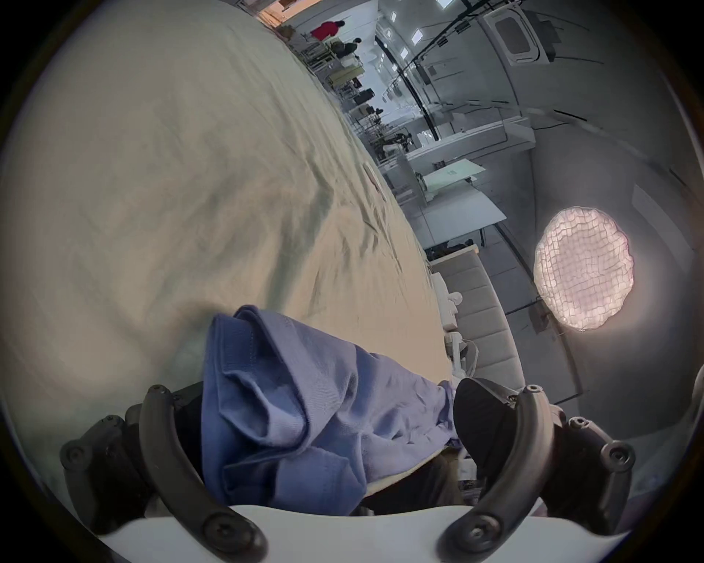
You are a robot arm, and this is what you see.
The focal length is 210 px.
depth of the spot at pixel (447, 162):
503 cm.
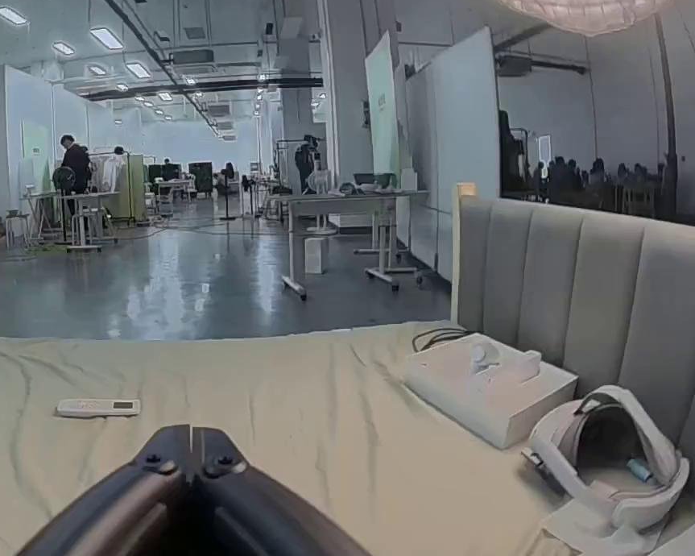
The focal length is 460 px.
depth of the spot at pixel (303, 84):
694 cm.
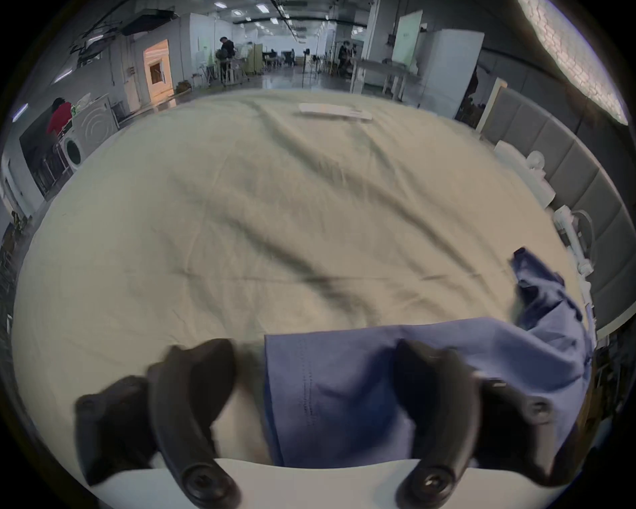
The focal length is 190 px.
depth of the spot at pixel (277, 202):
15 cm.
